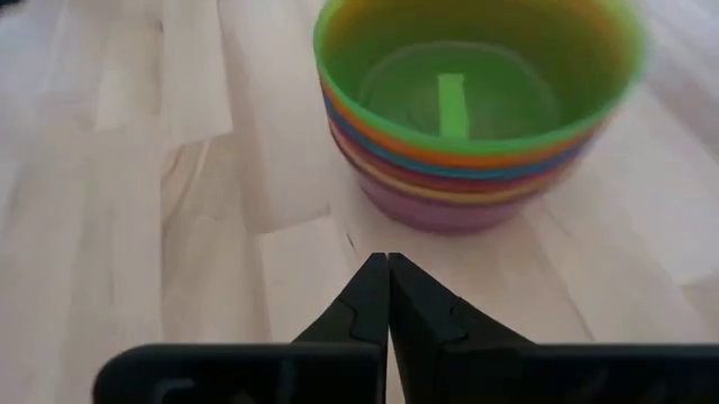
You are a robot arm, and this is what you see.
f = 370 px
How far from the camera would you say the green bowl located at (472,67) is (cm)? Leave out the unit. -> 18.6
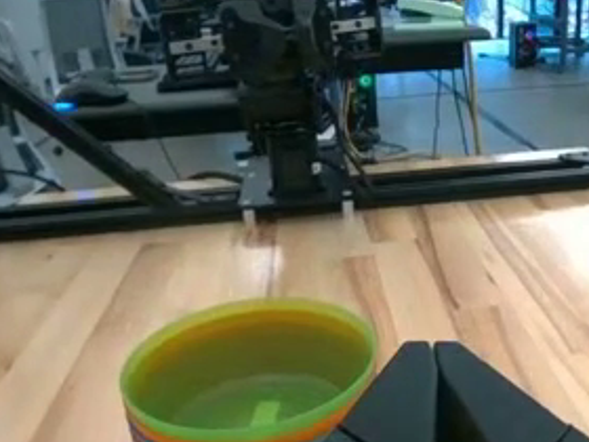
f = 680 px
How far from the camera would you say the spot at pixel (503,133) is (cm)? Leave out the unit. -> 386.1
